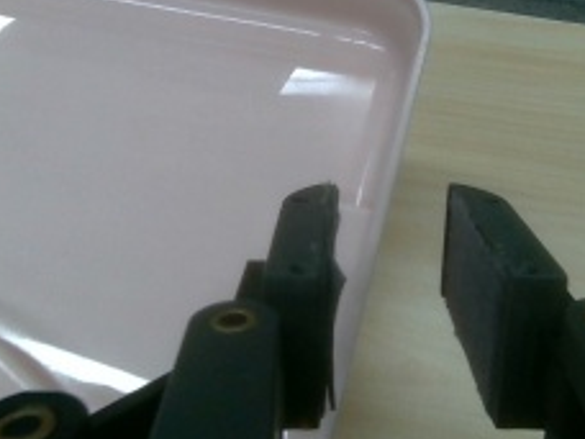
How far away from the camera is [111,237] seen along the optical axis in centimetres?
18.7

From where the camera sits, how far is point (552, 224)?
0.229 m

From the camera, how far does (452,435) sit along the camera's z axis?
21.1 centimetres

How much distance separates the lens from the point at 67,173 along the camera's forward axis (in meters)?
0.196

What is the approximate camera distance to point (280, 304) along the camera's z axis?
7.4 cm

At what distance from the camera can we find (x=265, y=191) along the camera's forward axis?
7.04 inches

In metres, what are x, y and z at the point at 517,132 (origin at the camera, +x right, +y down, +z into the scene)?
(0.102, -0.040, 0.245)

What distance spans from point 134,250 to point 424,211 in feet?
0.400

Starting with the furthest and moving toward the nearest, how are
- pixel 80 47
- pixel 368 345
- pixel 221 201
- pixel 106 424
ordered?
1. pixel 368 345
2. pixel 80 47
3. pixel 221 201
4. pixel 106 424

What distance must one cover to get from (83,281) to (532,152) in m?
0.189

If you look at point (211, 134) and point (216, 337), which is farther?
point (211, 134)

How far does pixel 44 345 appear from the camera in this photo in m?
0.183

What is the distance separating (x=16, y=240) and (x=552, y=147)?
8.55 inches

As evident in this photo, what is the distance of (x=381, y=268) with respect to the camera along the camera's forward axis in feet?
0.769

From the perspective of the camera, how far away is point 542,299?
6.9 cm

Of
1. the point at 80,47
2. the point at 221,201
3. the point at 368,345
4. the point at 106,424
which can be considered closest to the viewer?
the point at 106,424

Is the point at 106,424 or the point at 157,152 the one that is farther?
the point at 157,152

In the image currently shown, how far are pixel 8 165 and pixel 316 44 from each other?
0.115 meters

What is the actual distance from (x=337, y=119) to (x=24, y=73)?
116mm

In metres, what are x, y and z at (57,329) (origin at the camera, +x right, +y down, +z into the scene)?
(-0.073, 0.035, 0.184)

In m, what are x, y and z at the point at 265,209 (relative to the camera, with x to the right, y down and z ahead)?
(-0.008, -0.003, 0.178)

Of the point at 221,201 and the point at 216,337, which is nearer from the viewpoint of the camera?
the point at 216,337

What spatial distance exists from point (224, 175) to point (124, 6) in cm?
7.3
